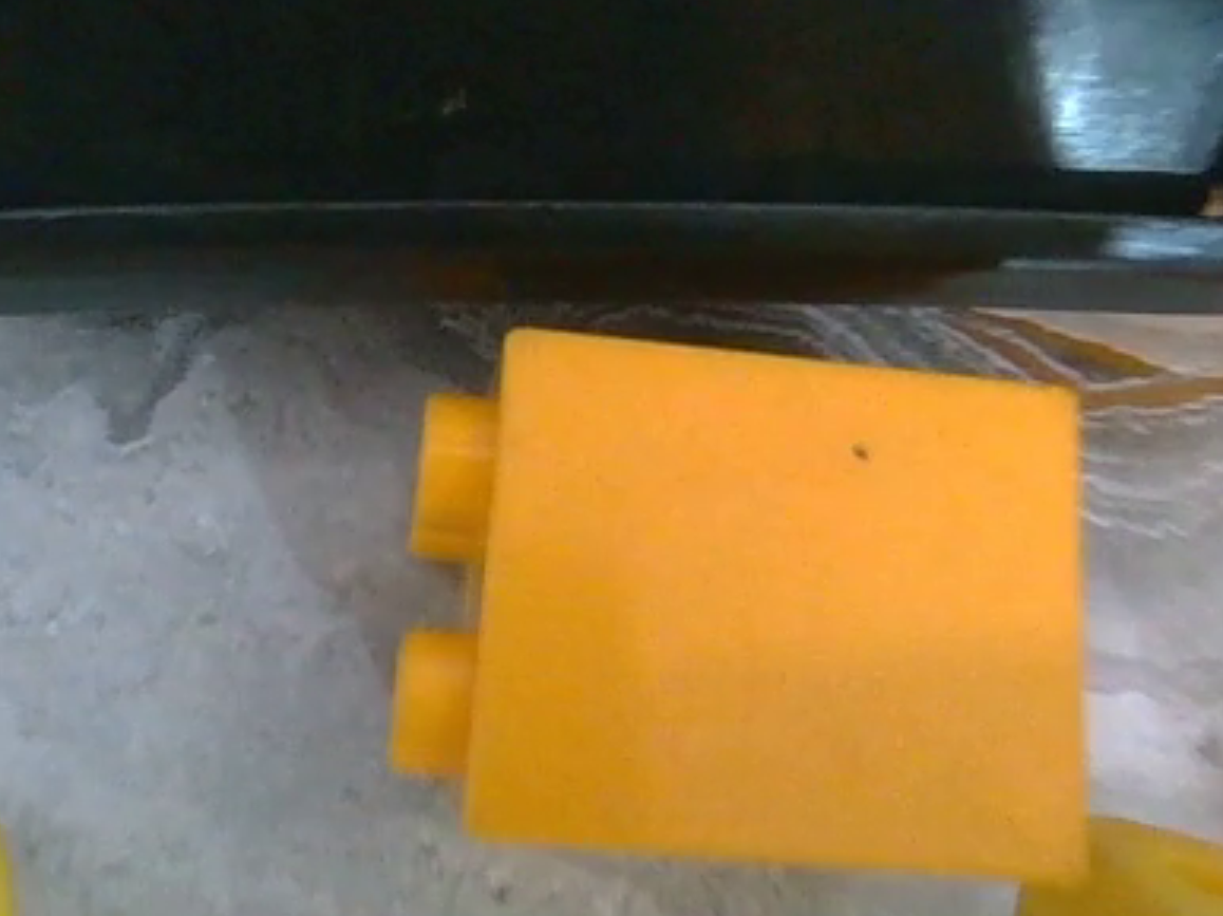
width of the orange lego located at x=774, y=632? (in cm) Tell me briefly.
Something like 3.8 cm.
